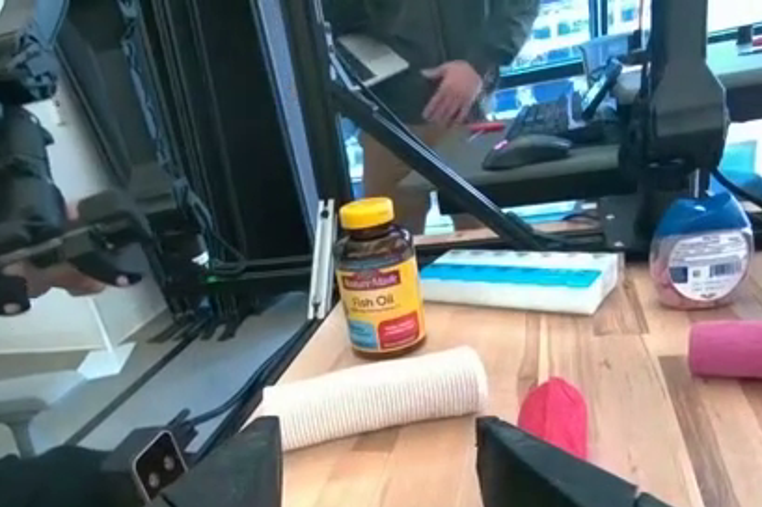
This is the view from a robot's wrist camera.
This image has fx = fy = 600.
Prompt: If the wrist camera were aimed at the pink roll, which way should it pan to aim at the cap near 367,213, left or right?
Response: left

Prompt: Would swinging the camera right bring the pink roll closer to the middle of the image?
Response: yes

